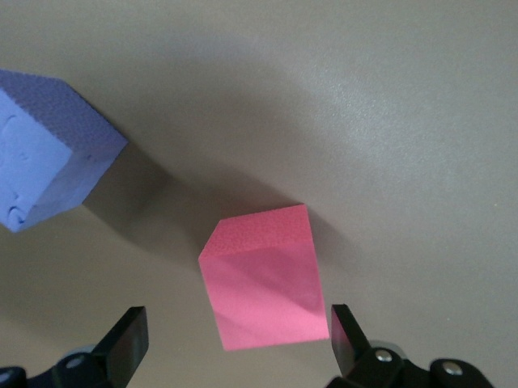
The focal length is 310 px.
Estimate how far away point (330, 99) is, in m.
0.186
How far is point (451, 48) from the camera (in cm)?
17.2
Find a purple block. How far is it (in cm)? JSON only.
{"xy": [58, 145], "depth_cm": 15.2}
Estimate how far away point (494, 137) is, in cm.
18.3
